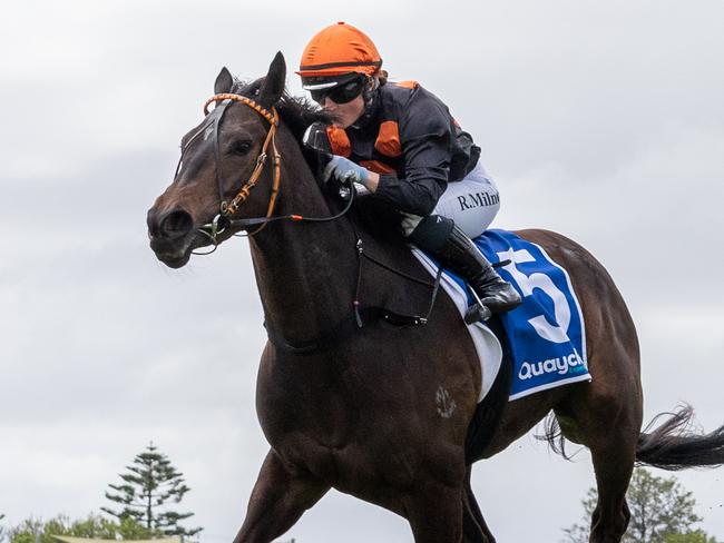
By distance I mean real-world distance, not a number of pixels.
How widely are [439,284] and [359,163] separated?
0.81m

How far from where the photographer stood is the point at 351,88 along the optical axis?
9344 mm

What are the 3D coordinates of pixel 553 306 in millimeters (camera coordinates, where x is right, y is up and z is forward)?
(1133, -208, 10422)

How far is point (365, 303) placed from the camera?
9.12 meters

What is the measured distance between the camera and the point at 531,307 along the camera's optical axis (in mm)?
10203

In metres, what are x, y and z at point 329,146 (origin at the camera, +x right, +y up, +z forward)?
(-0.18, 0.69, 9.66)

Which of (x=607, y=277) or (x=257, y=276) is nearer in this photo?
(x=257, y=276)

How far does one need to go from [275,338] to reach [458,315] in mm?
1093

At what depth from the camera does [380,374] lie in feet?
29.5

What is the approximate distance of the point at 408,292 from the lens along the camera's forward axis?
9344 millimetres

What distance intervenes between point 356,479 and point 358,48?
89.6 inches

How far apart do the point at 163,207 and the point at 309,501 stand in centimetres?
217

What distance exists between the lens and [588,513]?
1220 inches

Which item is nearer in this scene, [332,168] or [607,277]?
[332,168]

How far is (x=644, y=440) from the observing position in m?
12.1

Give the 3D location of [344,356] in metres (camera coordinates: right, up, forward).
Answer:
(-0.09, -0.43, 8.97)

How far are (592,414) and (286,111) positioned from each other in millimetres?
3095

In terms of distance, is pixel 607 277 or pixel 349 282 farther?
pixel 607 277

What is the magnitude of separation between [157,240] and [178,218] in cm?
19

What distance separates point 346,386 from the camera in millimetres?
8930

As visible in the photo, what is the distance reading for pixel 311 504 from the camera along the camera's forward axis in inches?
374
